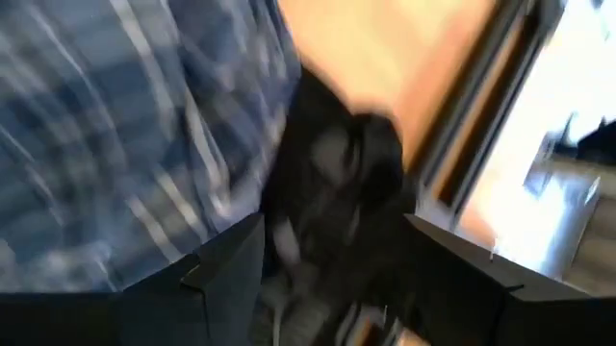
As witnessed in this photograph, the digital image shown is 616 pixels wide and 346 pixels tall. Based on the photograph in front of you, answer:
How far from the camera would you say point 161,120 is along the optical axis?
135 mm

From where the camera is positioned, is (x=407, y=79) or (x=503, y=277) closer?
(x=503, y=277)

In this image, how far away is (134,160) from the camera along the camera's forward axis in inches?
5.24

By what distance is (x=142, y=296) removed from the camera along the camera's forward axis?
0.123 feet

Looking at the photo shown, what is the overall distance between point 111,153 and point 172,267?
8.6 centimetres

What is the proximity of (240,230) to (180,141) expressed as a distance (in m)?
0.075

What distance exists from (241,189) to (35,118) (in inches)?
3.40

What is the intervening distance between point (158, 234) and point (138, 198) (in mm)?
19

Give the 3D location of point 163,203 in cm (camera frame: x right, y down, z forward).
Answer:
(-6.7, 1.4, 14.3)

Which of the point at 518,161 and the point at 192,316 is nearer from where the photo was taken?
the point at 192,316

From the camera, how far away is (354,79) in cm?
25.6

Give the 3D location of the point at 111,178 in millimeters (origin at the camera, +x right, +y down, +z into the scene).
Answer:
(-83, 3, 131)

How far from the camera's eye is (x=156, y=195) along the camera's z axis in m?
0.142

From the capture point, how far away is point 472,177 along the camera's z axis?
0.313m

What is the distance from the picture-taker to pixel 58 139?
120 millimetres

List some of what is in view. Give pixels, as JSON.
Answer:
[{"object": "dark garment", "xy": [336, 183]}]

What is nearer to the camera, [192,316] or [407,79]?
[192,316]

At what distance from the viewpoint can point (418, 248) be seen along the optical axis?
9.3 cm
